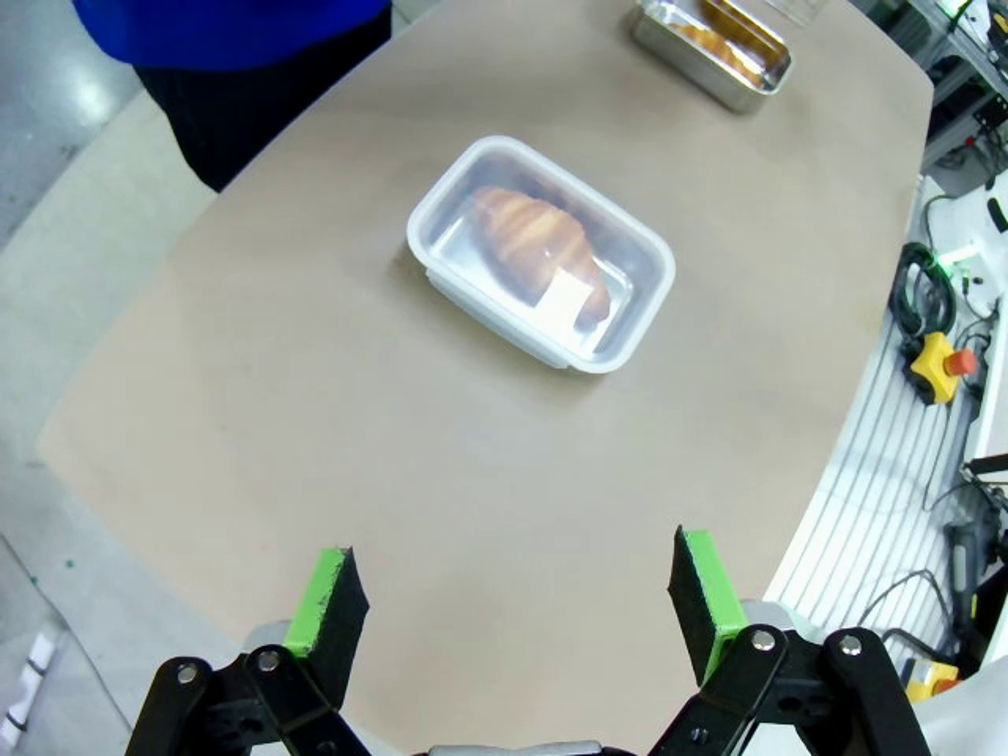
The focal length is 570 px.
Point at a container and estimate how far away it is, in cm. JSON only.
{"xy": [515, 240], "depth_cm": 44.0}
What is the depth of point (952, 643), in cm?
61.5
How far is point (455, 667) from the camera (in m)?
0.40
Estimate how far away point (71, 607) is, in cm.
109.2
